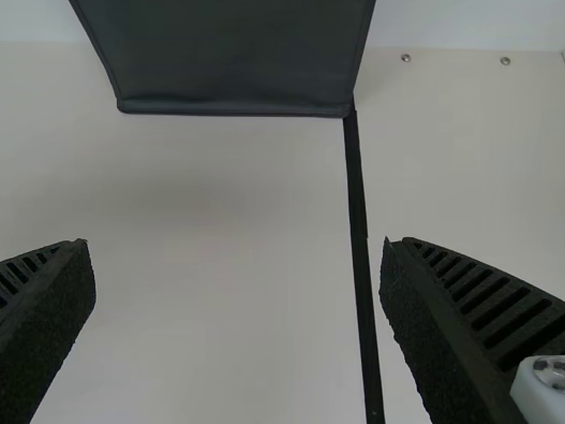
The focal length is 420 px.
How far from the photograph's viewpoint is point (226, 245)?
0.461 meters

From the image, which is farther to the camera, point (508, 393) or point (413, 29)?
point (413, 29)

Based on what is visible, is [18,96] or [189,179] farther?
[18,96]

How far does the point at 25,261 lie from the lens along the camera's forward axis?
3.77 inches

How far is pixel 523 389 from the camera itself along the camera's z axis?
64mm

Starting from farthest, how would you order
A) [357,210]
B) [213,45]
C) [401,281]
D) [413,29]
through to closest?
[413,29] > [357,210] > [213,45] > [401,281]

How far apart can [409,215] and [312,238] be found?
11.6 centimetres

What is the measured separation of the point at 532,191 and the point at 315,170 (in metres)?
0.259

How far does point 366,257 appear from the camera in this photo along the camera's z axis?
46.3 centimetres

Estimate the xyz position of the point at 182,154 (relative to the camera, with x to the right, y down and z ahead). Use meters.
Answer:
(-0.121, -0.070, 0.511)

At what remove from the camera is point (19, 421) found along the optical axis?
7.6 centimetres

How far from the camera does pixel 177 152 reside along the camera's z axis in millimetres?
511

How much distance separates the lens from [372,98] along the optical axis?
0.562 metres

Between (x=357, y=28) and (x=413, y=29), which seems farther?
(x=413, y=29)

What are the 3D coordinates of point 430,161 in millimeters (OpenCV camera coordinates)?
(180, -61, 522)

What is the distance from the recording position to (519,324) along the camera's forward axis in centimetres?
8.0

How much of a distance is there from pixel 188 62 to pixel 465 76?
374 mm

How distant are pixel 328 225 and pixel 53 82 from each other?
0.412 m

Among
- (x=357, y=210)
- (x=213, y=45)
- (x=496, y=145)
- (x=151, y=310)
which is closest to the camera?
(x=151, y=310)

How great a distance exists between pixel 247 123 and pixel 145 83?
0.131 m

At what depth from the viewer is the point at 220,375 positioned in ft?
1.316

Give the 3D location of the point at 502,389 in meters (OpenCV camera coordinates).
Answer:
(0.035, 0.028, 0.066)

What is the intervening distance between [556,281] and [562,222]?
75 mm
